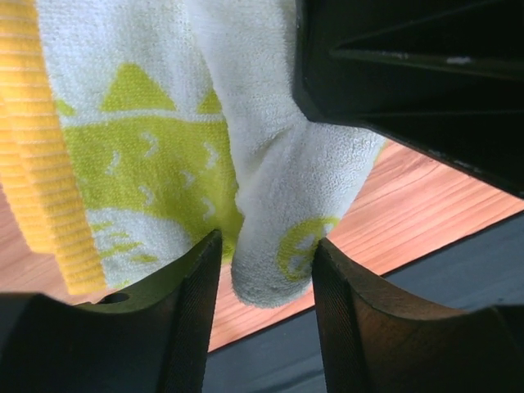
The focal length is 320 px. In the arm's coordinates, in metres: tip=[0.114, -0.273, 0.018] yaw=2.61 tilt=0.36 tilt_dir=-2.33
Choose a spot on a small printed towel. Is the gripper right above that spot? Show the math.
Small printed towel: pixel (155, 131)
Going straight down, the gripper lands at: (265, 242)
Offset right in the picture ≈ -0.040 m
Offset up in the picture ≈ 0.056 m
Picture right, in the arm's axes = (cos(yaw), sin(yaw)) = (cos(2.61), sin(2.61)) = (-0.862, 0.507)
Picture up, in the arm's axes = (-sin(yaw), cos(yaw)) = (-0.507, -0.862)
Move = offset right × picture right + offset up × picture up = -0.040 × (-0.862, 0.507) + 0.056 × (-0.507, -0.862) = (0.006, -0.069) m
Goal = tip + move = (0.114, -0.273) + (0.006, -0.069) = (0.120, -0.342) m
Distance to move = √(0.006² + (-0.069)²) = 0.069 m
Lined up (within 0.02 m)? 0.069 ≥ 0.02, so no
